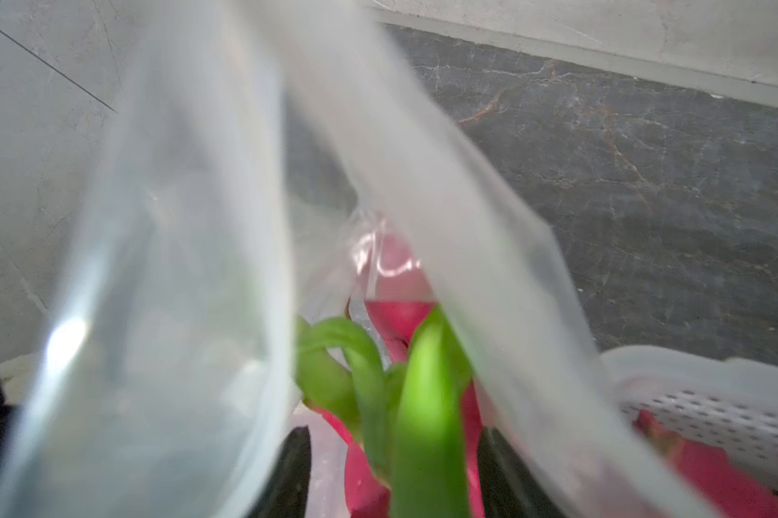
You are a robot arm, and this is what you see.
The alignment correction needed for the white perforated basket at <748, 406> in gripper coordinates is 158 mm to the right and 31 mm down.
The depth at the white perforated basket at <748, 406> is 143 mm.
